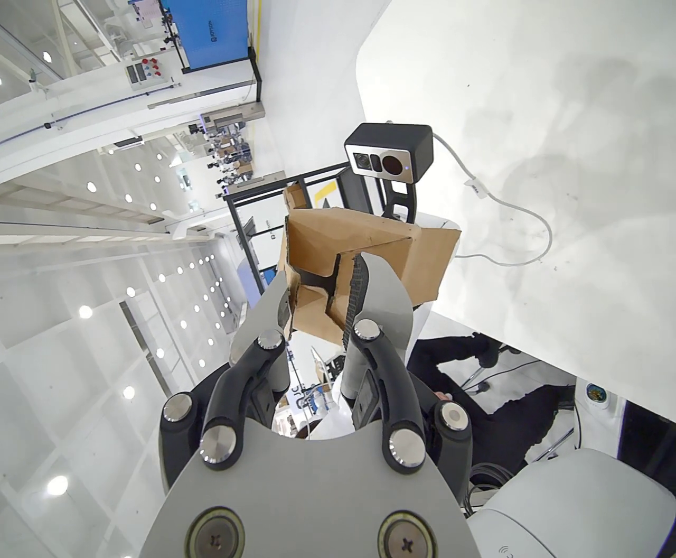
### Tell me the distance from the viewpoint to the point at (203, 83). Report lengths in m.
3.475

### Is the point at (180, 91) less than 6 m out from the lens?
Yes.

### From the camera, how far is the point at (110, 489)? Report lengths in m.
2.530

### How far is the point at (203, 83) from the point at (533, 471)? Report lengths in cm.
476.3

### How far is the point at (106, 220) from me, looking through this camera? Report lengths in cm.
400.3

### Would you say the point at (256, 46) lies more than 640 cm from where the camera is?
No.

